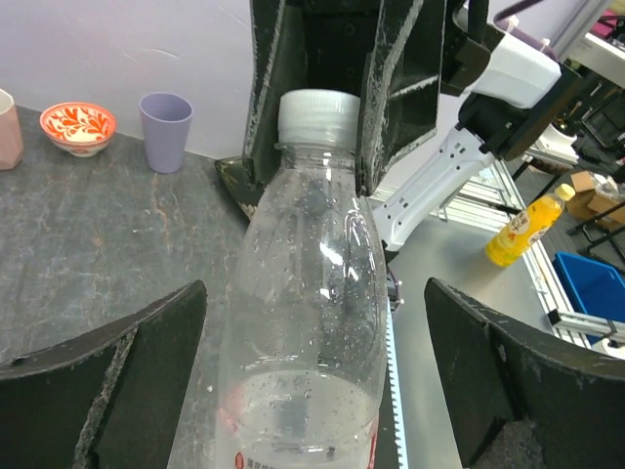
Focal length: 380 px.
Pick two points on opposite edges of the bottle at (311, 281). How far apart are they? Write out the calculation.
True size ≈ 5.4 cm
Edge pixels: (232, 277), (384, 285)
Size in pixels = √((384 - 232)² + (285 - 277)²) = 152 px
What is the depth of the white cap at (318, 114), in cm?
12.9
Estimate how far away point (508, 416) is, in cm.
8.4
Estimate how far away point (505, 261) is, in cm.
84.1
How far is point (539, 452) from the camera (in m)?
0.074
